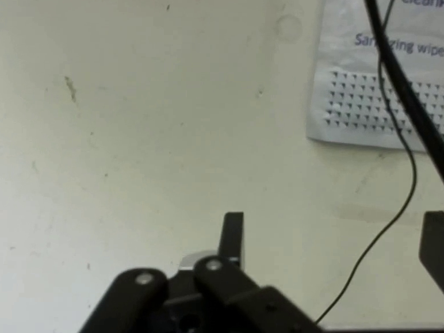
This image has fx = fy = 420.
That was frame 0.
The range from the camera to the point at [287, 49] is sixteen centimetres.
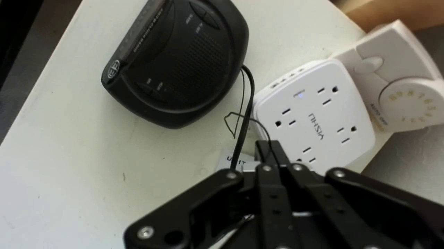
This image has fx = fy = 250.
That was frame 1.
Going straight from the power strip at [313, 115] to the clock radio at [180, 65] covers thirteen centimetres.
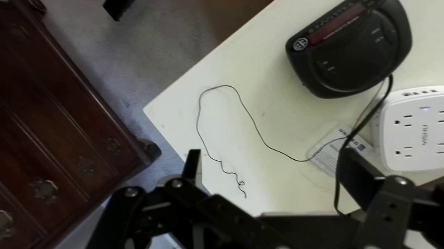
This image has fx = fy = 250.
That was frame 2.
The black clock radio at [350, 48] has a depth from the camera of thirty-one centimetres.
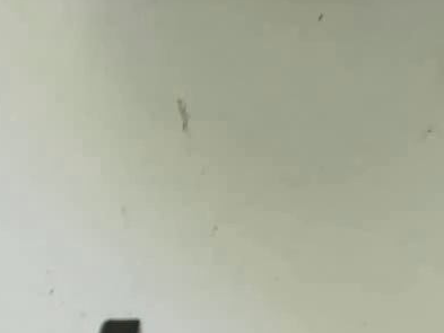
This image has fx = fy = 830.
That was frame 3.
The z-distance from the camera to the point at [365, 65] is twenty-five centimetres.
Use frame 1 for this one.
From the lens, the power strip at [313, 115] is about twenty-four centimetres away.
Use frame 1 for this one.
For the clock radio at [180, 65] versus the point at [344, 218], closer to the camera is the point at [344, 218].
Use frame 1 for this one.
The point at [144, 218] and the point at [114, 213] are twenty-three centimetres apart.
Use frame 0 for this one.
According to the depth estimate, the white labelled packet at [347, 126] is seventeen centimetres from the camera.
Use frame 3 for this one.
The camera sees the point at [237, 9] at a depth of twenty-five centimetres.
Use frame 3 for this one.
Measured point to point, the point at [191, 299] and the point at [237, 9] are nine centimetres apart.
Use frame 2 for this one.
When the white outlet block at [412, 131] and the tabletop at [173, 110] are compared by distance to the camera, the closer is the white outlet block.
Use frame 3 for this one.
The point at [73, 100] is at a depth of twenty-five centimetres.
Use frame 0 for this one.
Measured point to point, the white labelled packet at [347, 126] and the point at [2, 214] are fifteen centimetres apart.
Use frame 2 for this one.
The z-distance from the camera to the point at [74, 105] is one hundred five centimetres.
